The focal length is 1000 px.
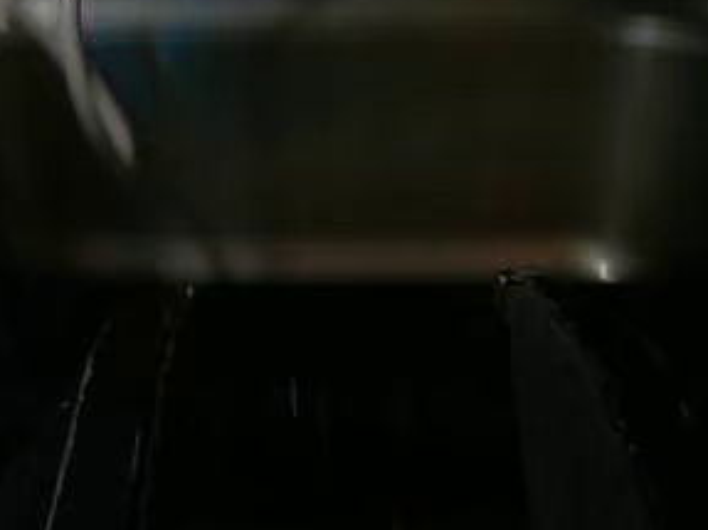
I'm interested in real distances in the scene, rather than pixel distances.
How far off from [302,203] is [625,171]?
0.235m

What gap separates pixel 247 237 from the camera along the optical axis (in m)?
0.776

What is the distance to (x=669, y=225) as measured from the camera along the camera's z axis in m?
0.713

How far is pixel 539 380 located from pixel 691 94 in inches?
25.46

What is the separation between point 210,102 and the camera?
0.722 meters

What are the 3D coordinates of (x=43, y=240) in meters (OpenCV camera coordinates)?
(-0.229, -0.020, 0.736)

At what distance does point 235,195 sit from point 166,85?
3.95 inches

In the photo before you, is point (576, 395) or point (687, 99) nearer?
point (576, 395)

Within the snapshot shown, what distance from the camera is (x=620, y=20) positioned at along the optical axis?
725 millimetres

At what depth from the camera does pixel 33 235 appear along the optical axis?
2.399ft

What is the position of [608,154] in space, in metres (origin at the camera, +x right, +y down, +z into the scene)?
(0.183, -0.083, 0.750)

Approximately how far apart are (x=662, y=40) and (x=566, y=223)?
15.1 cm

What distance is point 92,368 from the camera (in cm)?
8.8

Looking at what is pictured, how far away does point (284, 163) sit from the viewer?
2.466 ft

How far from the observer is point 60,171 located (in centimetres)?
72.2

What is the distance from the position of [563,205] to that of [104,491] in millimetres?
725

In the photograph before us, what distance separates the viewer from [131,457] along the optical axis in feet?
0.255

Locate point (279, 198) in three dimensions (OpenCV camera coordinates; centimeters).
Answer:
(-5.7, -5.3, 76.4)

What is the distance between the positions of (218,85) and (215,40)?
3.2 cm
